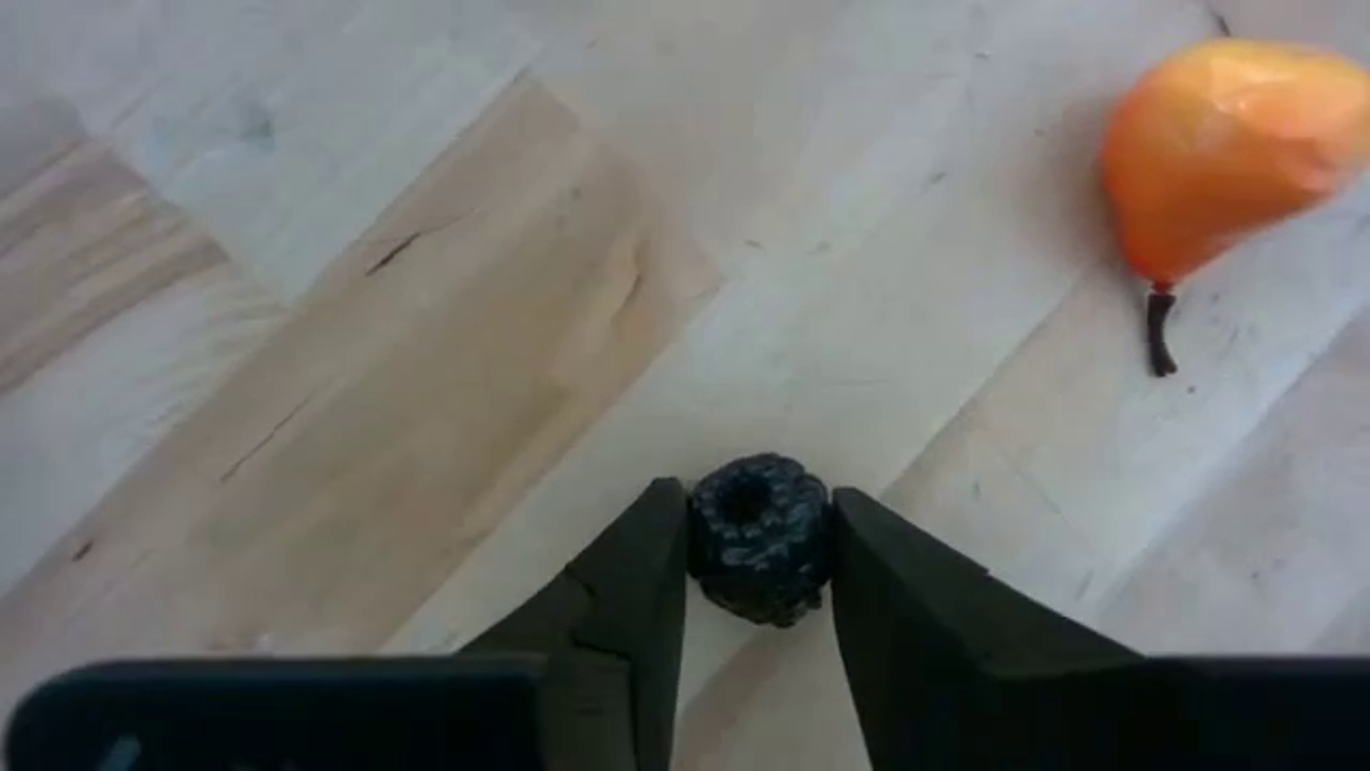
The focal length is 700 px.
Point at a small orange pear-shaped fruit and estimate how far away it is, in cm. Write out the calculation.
Pixel: (1223, 142)
Endpoints: (1126, 95), (1265, 225)
Size in the image = sqrt((1265 - 1126)^2 + (225 - 95)^2) = 190 px
True size ≈ 2.7 cm
Distance = focal length * true size / size in the image = 700 * 2.7 / 190 = 9.9 cm
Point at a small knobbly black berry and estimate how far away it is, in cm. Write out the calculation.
Pixel: (758, 536)
Endpoints: (759, 455), (759, 624)
Size in the image = 624 - 455 = 169 px
True size ≈ 2.4 cm
Distance = focal length * true size / size in the image = 700 * 2.4 / 169 = 9.9 cm
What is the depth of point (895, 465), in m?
0.116
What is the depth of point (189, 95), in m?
0.092
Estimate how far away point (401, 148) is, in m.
0.098
